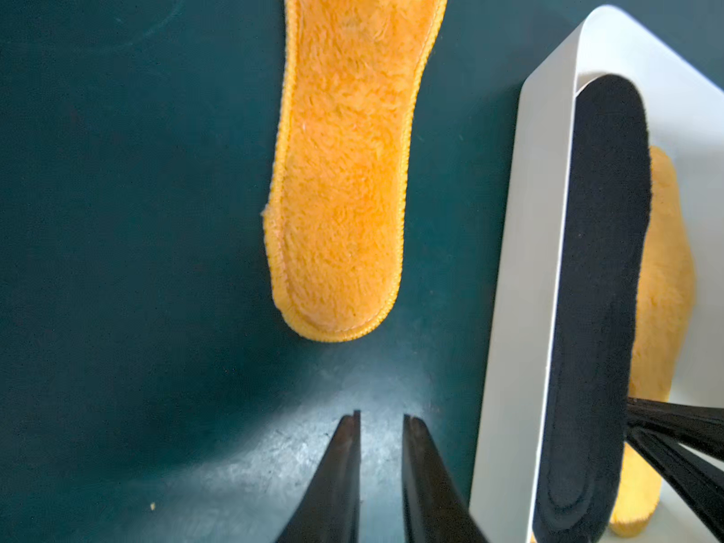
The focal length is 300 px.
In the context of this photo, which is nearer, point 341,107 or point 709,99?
point 341,107

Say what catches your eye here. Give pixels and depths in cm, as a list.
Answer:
- box wall (518, 282): 13.9 cm

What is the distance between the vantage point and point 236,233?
0.120 metres

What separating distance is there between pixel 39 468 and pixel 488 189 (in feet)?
0.659

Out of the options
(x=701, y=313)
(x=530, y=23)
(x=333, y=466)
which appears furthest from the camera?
(x=701, y=313)

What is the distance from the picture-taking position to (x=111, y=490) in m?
0.109

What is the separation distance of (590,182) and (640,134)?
0.047 m

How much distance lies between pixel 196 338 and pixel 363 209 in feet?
0.257

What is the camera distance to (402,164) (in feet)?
0.450

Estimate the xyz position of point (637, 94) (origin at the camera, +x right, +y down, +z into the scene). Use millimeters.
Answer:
(151, -91, 153)

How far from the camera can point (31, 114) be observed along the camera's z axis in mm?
102

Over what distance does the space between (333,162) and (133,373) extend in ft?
0.331

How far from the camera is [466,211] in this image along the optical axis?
0.152m

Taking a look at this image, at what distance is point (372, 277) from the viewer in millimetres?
132

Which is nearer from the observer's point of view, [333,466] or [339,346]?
[333,466]

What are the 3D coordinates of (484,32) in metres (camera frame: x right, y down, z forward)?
(0.067, -0.121, 0.156)

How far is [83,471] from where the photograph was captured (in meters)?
0.107

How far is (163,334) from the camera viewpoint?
11.3 cm
